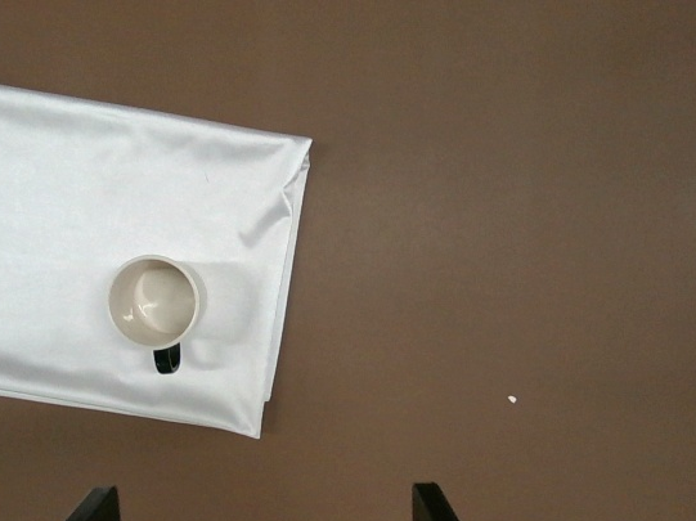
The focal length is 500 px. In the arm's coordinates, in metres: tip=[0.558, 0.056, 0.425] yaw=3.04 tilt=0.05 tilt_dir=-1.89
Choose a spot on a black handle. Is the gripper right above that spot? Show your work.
Black handle: at (166, 359)
Where the gripper would land: (283, 338)
Gap right in the picture ≈ -0.125 m
Gap up in the picture ≈ -0.015 m
Picture right, in the arm's axes = (cos(yaw), sin(yaw)) = (cos(3.04), sin(3.04)) = (-0.995, 0.101)
Picture up, in the arm's axes = (-sin(yaw), cos(yaw)) = (-0.101, -0.995)
Move = gap right × picture right + gap up × picture up = -0.125 × (-0.995, 0.101) + (-0.015) × (-0.101, -0.995) = (0.126, 0.002) m
New position = tip + move = (0.558, 0.056) + (0.126, 0.002) = (0.684, 0.058) m
Distance to move = √(0.126² + 0.002²) = 0.126 m
Lined up (within 0.02 m)? 0.126 ≥ 0.02, so no
